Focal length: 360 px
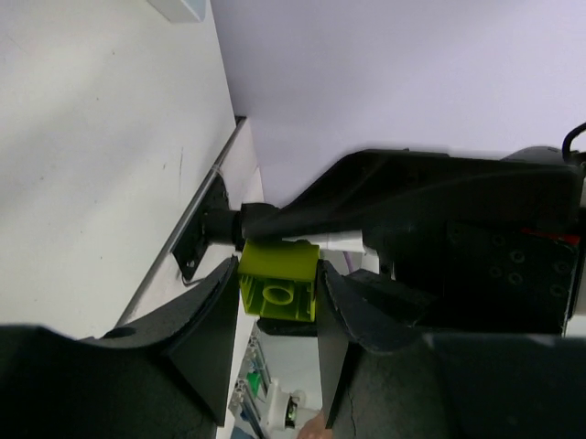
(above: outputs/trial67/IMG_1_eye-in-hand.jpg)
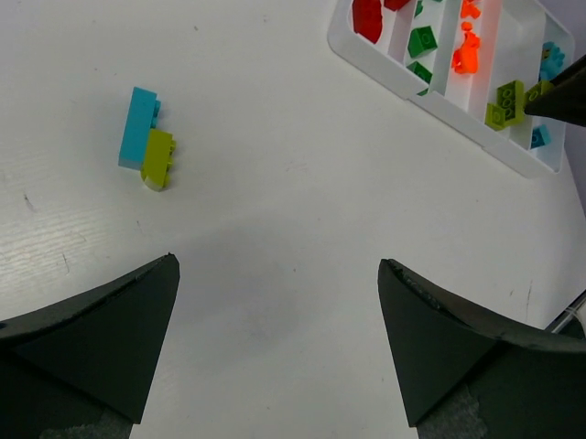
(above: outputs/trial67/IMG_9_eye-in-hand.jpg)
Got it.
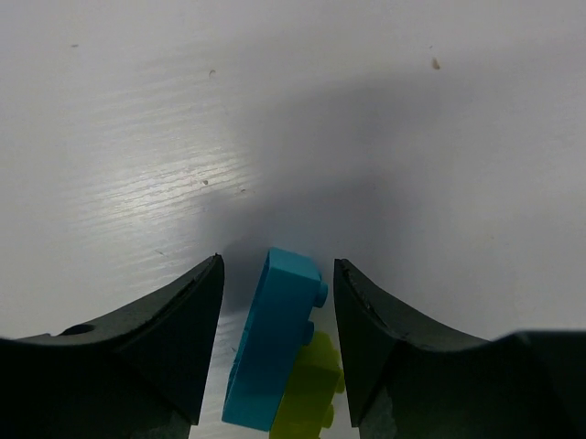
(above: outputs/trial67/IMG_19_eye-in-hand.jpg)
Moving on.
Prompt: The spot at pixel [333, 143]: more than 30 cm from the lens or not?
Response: No.

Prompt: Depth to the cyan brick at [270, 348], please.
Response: 12.8 cm.

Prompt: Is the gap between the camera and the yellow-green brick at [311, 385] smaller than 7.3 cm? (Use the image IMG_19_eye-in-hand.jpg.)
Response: No.

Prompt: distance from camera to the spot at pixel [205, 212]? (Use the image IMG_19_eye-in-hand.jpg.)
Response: 15.1 cm.

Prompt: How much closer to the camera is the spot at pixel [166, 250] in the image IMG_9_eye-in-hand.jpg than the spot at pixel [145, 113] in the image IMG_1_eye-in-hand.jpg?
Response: 11.5 cm.

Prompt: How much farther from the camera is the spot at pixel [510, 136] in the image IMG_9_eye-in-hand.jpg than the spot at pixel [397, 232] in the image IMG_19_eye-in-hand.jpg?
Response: 41.3 cm.

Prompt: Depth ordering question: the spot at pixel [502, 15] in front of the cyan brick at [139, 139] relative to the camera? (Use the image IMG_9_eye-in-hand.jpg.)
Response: No.

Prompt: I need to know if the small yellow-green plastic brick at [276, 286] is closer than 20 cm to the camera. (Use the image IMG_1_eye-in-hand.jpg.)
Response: Yes.

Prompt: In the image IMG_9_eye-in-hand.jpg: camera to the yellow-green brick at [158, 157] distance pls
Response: 30.4 cm.

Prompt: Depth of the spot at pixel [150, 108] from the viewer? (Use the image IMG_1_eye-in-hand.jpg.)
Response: 45.5 cm.

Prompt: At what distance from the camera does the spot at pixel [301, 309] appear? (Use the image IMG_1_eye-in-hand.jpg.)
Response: 15.6 cm.

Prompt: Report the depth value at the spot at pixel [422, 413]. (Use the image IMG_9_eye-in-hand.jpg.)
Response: 10.1 cm.

